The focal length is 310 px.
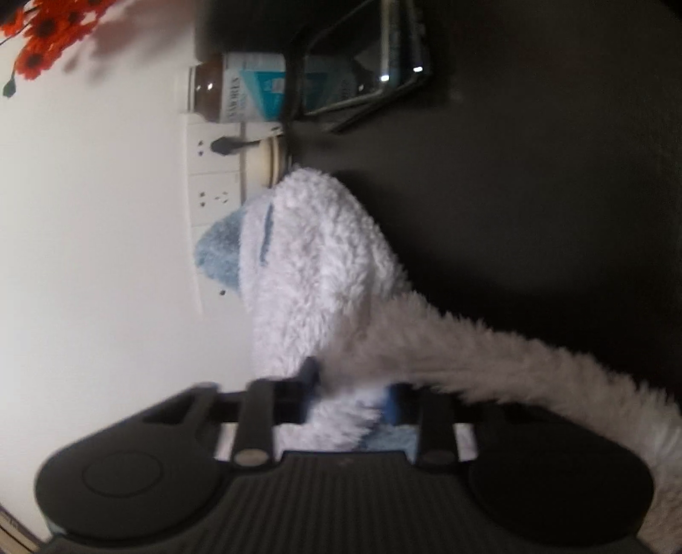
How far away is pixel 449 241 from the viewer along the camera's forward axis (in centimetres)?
17.5

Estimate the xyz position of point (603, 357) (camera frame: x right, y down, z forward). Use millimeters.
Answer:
(105, 27, 95)

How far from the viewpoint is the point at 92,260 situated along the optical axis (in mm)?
413

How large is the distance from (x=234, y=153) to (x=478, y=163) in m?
0.428

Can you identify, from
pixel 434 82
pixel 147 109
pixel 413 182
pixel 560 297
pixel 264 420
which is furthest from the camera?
pixel 147 109

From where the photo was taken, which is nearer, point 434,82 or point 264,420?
point 264,420

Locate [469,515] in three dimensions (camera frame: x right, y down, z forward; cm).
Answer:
(2.0, 3.7, 3.9)

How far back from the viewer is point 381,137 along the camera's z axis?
217 millimetres

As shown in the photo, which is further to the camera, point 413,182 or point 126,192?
point 126,192

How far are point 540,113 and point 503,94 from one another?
0.024m

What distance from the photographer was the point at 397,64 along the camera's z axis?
0.496 feet

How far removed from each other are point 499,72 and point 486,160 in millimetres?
49

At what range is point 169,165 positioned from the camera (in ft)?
1.382

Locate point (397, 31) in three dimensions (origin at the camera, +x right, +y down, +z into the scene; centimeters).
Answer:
(3.2, -15.6, 14.2)

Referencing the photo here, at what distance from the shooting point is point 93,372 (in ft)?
1.574

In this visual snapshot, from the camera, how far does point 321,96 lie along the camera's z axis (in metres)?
0.261

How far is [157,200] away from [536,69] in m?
0.519

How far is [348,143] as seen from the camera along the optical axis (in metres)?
0.266

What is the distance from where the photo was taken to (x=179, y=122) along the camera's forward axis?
39.8cm

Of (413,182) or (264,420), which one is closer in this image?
(264,420)

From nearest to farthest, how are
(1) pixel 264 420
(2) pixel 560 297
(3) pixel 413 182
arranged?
(1) pixel 264 420
(2) pixel 560 297
(3) pixel 413 182

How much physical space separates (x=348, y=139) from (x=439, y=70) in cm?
12.7

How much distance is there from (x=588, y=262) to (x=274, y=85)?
1.197 feet
